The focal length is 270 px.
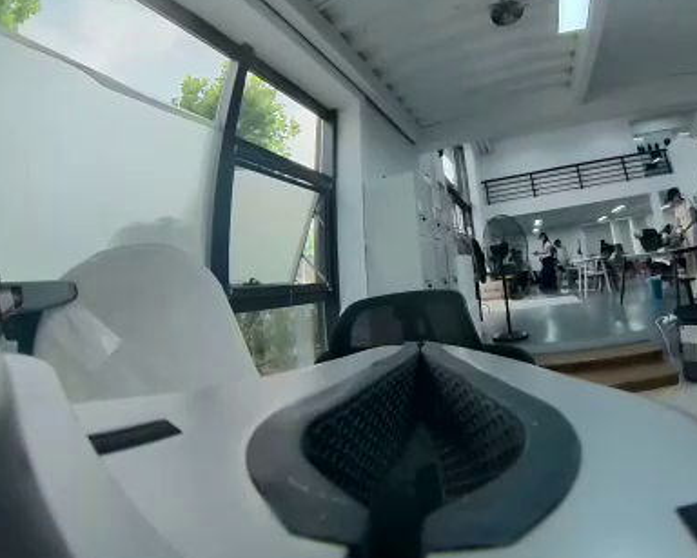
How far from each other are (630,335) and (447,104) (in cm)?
317.8

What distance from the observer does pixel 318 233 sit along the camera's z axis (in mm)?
2118

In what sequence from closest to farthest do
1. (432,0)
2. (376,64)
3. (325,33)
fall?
1. (432,0)
2. (325,33)
3. (376,64)

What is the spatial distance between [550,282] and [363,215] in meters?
4.23

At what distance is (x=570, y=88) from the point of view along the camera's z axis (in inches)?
65.31

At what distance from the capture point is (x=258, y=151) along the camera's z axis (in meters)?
1.56

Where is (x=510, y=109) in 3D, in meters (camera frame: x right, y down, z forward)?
(1.661, -1.741, 2.153)

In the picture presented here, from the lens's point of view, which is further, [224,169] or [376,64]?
[376,64]

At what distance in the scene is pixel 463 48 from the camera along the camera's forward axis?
1.50 m

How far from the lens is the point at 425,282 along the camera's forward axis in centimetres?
175.7

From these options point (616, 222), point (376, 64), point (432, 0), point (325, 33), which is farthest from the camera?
point (616, 222)

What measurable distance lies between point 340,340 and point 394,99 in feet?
8.18

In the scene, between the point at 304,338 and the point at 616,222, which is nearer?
the point at 304,338

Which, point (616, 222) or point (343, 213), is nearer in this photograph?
point (343, 213)

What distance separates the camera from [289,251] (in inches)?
76.20

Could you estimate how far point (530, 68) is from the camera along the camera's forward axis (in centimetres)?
157.2

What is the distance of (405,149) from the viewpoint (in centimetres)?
268.7

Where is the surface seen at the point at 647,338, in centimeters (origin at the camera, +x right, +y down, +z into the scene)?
(274.0, 80.1, 171.3)

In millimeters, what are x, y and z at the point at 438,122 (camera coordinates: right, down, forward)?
(985, -1789, 2686)

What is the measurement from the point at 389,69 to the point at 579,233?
439.3 cm

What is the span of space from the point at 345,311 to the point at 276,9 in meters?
1.74

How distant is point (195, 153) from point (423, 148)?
243.6 cm

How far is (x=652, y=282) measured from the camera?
2537mm
